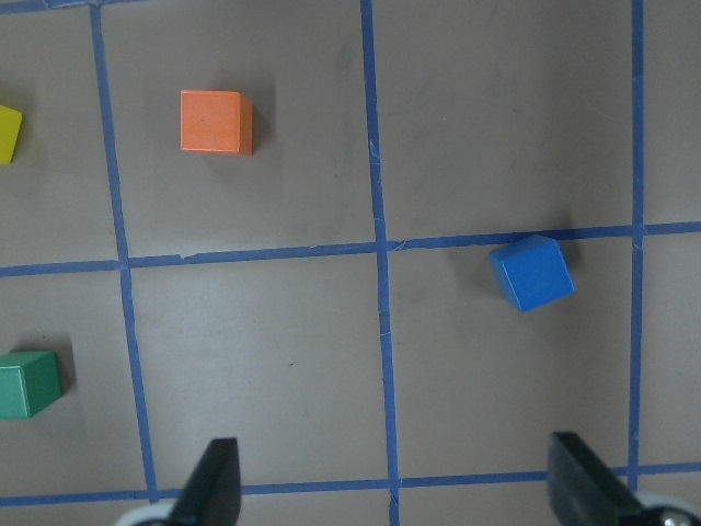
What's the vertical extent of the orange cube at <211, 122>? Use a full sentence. As it sits, the orange cube at <211, 122> is 5.2 centimeters tall.
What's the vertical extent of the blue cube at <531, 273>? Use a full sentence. The blue cube at <531, 273> stands 5.3 centimeters high.
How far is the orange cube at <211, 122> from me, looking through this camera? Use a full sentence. The distance between the lens and the orange cube at <211, 122> is 41.5 centimeters.
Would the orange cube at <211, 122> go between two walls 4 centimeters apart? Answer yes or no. No
